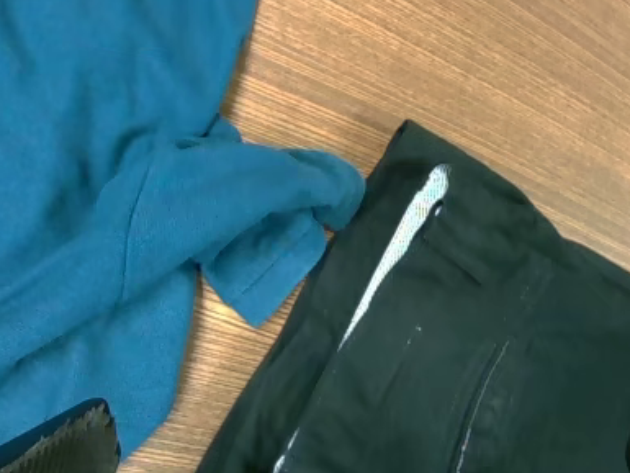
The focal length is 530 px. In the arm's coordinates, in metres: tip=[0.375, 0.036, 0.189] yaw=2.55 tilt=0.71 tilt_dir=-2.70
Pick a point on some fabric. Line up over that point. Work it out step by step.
Fabric: at (454, 419)
Spot straight below the gripper: (218, 350)
Gap right in the picture ≈ 0.146 m
Gap up in the picture ≈ -0.047 m
Picture right, in the arm's axes = (cos(yaw), sin(yaw)) = (cos(2.55), sin(2.55)) = (-0.830, 0.558)
Picture up, in the arm's axes = (-sin(yaw), cos(yaw)) = (-0.558, -0.830)
Move = gap right × picture right + gap up × picture up = 0.146 × (-0.830, 0.558) + (-0.047) × (-0.558, -0.830) = (-0.095, 0.120) m
Goal = tip + move = (0.375, 0.036) + (-0.095, 0.120) = (0.280, 0.156) m
Length of the move = √((-0.095)² + 0.120²) = 0.153 m
Lined up already (within 0.02 m)? 0.153 ≥ 0.02, so no
